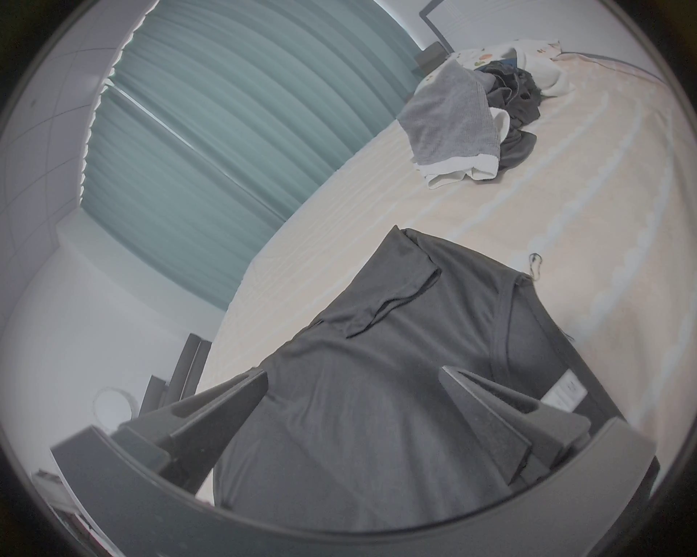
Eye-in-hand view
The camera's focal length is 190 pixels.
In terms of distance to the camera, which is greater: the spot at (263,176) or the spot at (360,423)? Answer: The spot at (263,176)
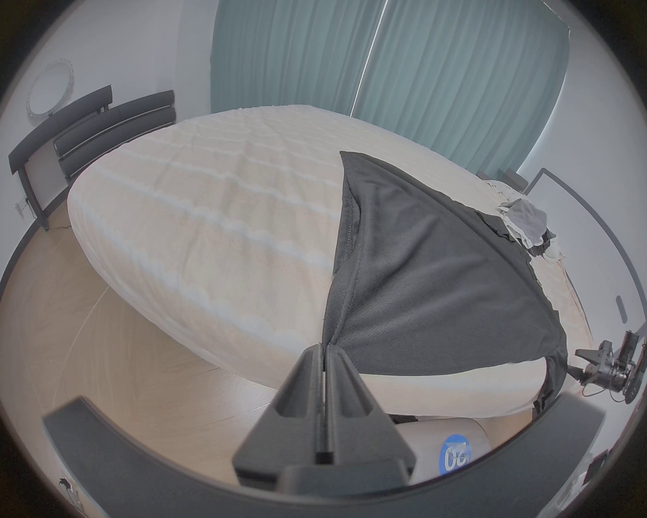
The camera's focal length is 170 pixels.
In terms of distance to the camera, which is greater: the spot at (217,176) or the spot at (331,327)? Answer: The spot at (217,176)
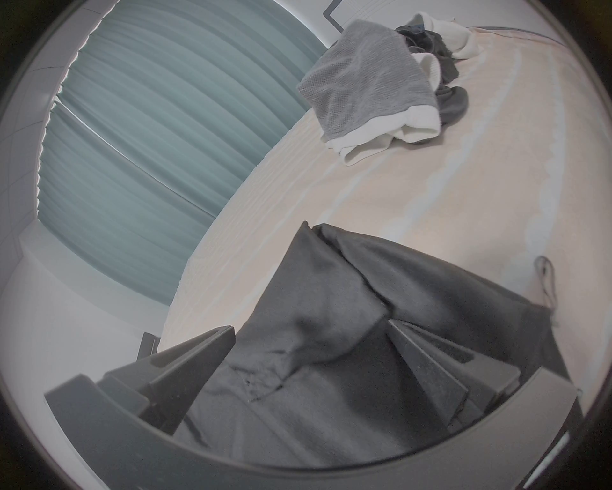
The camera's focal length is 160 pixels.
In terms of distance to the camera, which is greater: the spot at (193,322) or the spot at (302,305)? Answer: The spot at (193,322)
